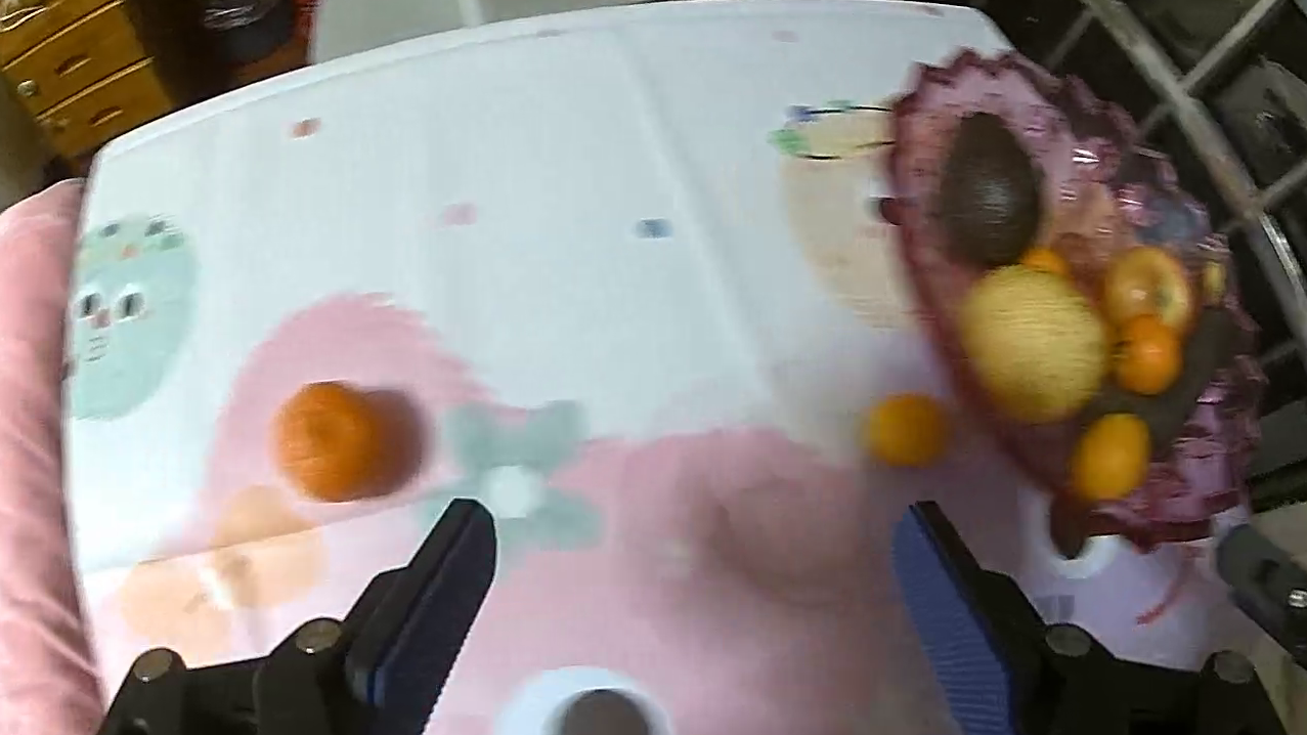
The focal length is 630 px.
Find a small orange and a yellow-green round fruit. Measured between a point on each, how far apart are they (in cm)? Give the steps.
Small orange: at (908, 429), depth ~ 24.6 cm
Yellow-green round fruit: at (1034, 345), depth ~ 22.3 cm
Offset across the image ~ 5.8 cm
Depth offset = 24.6 - 22.3 = 2.3 cm
Total distance = sqrt(offset across the image**2 + depth offset**2) = sqrt(5.8**2 + 2.3**2) = 6.2 cm
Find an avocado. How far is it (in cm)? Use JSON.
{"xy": [990, 202], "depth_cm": 25.5}
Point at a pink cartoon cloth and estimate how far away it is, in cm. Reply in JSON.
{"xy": [609, 678], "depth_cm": 21.3}
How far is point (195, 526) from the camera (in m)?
0.198
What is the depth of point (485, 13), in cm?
51.6
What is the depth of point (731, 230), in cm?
29.7
